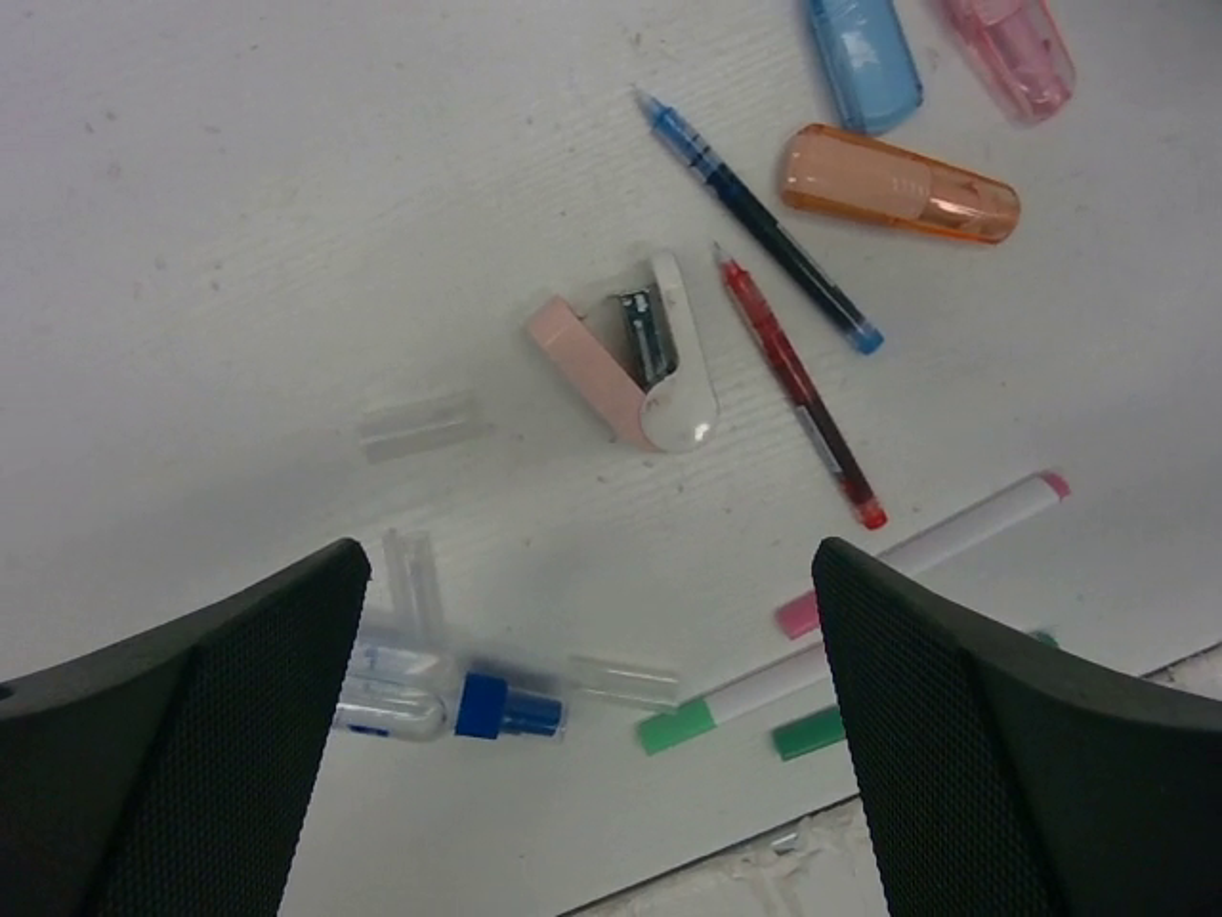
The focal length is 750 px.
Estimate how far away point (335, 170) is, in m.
0.243
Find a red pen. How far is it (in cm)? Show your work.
Pixel: (791, 373)
Edges: (724, 253), (877, 529)
Apparent span = sqrt((877 - 724)^2 + (529 - 253)^2) = 316 px
Physical span: about 11.8 cm
Depth = focal length * physical span / apparent span = 750 * 11.8 / 316 = 28.0 cm
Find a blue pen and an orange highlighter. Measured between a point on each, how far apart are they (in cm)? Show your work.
Blue pen: at (669, 125), depth: about 24.3 cm
Orange highlighter: at (837, 172), depth: about 24.4 cm
Gap in the image plane: about 5.8 cm
Depth gap = 24.4 - 24.3 = 0.1 cm
Straight-line distance = sqrt(gap in the image plane^2 + depth gap^2) = sqrt(5.8^2 + 0.1^2) = 5.8 cm
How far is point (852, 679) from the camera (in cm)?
12.6
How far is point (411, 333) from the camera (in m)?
0.258
